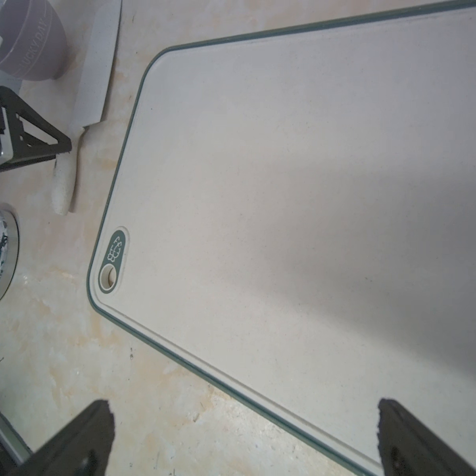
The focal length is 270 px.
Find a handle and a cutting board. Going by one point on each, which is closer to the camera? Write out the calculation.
Handle: at (65, 166), depth ≈ 34.7 cm
Cutting board: at (367, 230), depth ≈ 18.1 cm
Compare the depths: 18.1 < 34.7
Answer: cutting board
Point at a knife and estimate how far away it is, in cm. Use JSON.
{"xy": [97, 63], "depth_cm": 36.7}
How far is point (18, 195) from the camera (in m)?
0.425
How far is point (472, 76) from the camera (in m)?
0.166
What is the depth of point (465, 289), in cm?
15.3
